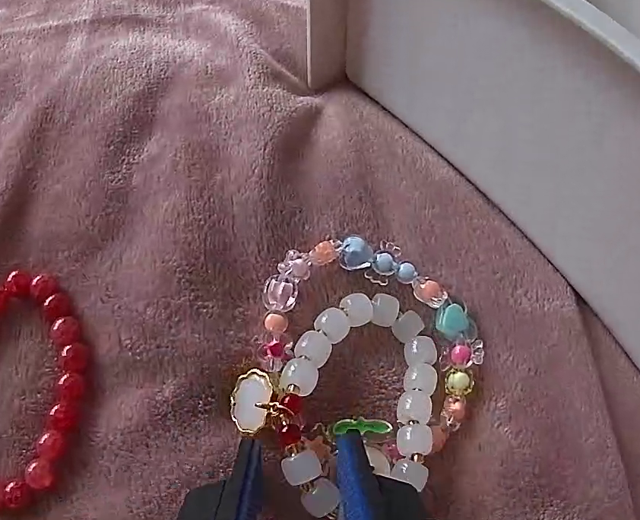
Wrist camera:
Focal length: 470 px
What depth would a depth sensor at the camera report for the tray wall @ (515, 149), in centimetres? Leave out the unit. 15.5
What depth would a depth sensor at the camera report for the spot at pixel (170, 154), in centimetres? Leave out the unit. 16.7
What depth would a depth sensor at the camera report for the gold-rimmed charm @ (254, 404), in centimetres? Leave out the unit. 12.8
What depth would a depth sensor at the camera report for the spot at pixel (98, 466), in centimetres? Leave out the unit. 11.2
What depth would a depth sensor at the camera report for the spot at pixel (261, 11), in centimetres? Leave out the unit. 22.3
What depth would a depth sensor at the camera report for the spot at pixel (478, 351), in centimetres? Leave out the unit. 14.5
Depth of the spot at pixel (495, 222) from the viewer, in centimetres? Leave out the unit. 17.5
